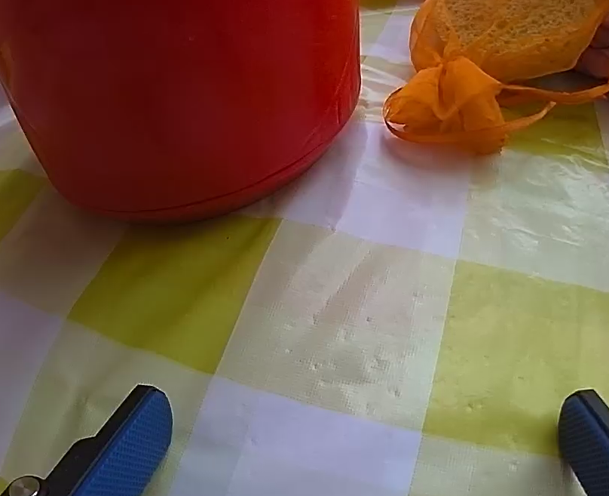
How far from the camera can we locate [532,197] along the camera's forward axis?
15.2 cm

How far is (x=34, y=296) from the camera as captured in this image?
0.481 ft

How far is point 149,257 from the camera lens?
152 mm

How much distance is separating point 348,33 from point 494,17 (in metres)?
0.07

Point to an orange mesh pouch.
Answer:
(509,35)

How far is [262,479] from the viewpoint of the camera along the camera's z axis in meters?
0.11

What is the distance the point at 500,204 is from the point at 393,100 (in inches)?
2.24

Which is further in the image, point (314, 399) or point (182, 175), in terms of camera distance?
point (182, 175)

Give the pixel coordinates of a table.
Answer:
(373, 323)

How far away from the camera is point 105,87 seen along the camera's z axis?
11.5 cm

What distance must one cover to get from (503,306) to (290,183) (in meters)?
0.08

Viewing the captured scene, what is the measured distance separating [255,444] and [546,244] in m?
0.11

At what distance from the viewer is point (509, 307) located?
128 millimetres

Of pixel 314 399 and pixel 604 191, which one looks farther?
pixel 604 191

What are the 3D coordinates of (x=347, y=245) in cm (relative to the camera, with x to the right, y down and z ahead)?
(1.3, -0.1, 14.6)

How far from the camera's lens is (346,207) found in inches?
6.15

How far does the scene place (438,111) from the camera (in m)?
0.16

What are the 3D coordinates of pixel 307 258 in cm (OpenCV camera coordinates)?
(0.1, 0.3, 14.5)
